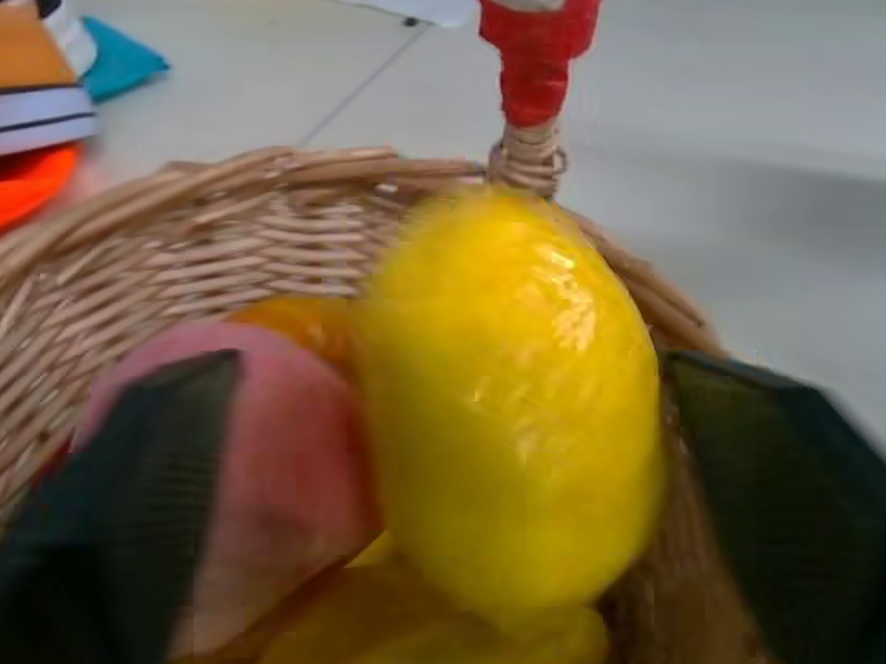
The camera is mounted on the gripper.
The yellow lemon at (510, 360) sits 8.5 centimetres from the camera.
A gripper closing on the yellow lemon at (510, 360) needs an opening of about 4.4 centimetres.
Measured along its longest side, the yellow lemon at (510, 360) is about 6.7 centimetres.
